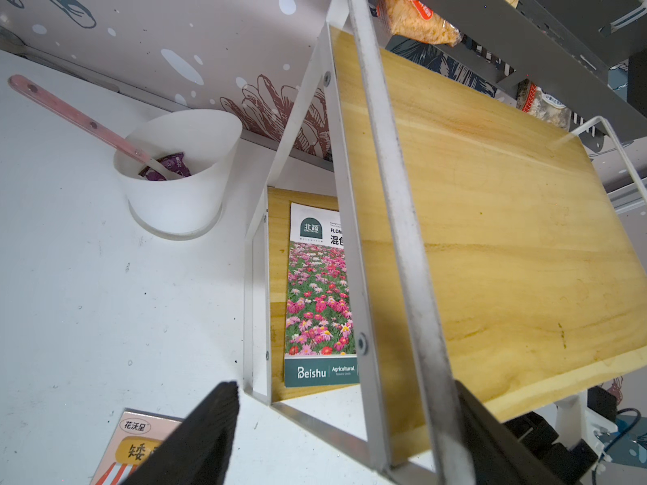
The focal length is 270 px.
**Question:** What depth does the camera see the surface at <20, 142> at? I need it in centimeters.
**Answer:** Approximately 37.2 centimeters

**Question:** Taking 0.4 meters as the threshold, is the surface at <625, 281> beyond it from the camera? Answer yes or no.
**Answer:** No

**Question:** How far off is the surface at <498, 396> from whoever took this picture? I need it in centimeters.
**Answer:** Approximately 11.6 centimeters

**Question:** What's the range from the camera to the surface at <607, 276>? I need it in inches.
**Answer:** Approximately 7.6 inches

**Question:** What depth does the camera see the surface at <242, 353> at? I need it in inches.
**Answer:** Approximately 15.3 inches

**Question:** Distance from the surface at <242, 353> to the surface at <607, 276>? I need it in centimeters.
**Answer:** Approximately 39.7 centimeters

